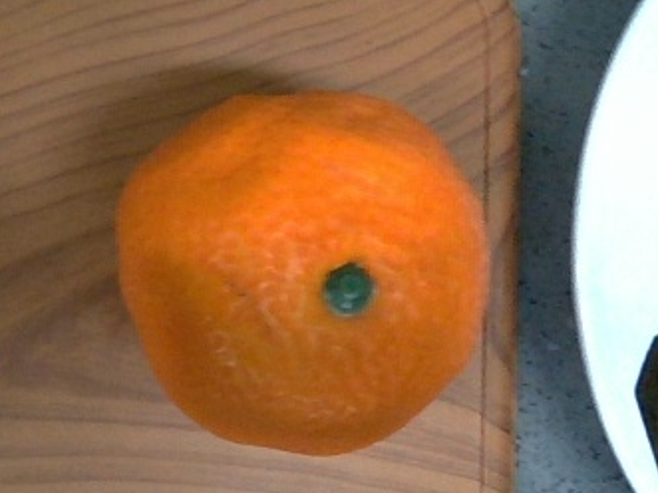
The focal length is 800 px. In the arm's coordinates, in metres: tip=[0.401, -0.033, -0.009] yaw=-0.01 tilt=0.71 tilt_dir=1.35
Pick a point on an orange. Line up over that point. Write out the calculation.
Orange: at (301, 271)
Spot straight below the gripper: (259, 354)
Gap right in the image ~ 0.006 m
Gap up in the image ~ 0.014 m
Image right, in the arm's axes = (cos(yaw), sin(yaw)) = (cos(-0.01), sin(-0.01)) = (1.000, -0.010)
Image up, in the arm's axes = (-sin(yaw), cos(yaw)) = (0.010, 1.000)
Move = gap right * image right + gap up * image up = 0.006 * (1.000, -0.010) + 0.014 * (0.010, 1.000) = (0.006, 0.014) m
New position = tip + move = (0.401, -0.033) + (0.006, 0.014) = (0.407, -0.019) m
Distance to move = sqrt(0.006**2 + 0.014**2) = 0.015 m
Lined up before the move (within 0.02 m)? 0.015 < 0.02, so yes
